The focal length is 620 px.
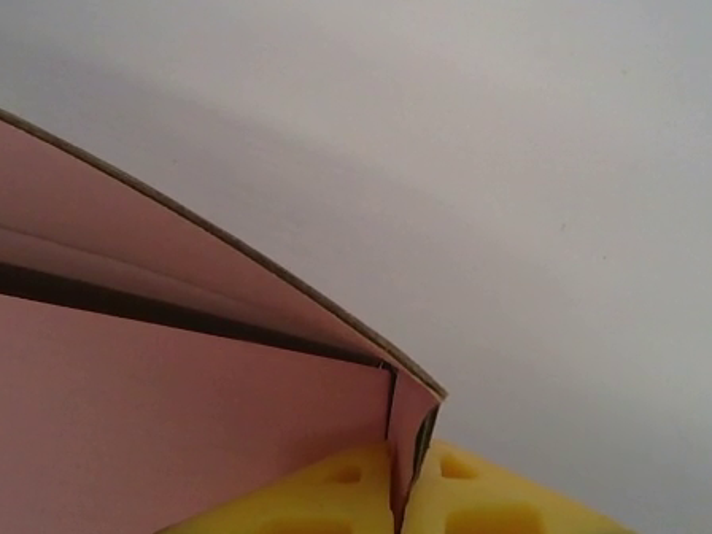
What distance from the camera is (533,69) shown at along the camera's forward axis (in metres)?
0.276

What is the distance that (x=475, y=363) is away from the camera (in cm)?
21.6

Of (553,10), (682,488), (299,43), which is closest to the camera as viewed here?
(682,488)

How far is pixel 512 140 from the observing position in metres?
0.257

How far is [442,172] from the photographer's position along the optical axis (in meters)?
0.243

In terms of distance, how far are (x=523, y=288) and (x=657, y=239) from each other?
0.234ft

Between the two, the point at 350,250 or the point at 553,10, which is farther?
the point at 553,10

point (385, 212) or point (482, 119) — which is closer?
point (385, 212)

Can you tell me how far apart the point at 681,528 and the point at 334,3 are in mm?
242

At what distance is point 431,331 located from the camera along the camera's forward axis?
216mm

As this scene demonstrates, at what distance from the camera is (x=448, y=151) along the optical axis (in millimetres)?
247

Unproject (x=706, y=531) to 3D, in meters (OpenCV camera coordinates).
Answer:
(0.121, 0.091, 0.212)

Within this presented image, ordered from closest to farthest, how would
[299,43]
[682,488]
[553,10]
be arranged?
[682,488] → [299,43] → [553,10]

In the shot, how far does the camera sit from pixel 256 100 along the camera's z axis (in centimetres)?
23.6

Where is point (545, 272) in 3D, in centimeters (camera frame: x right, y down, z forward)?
(7.3, 0.2, 23.7)

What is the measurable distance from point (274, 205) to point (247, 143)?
2.7cm

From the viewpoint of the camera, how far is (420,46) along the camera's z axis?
0.265 metres

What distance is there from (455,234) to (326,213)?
0.162 feet

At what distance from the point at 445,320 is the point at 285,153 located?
85 millimetres

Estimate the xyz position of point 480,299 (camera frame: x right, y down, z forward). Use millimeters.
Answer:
(46, 12, 226)

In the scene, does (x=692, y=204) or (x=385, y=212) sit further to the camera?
(x=692, y=204)

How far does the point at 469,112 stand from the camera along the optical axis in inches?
10.15

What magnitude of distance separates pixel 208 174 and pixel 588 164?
158 millimetres
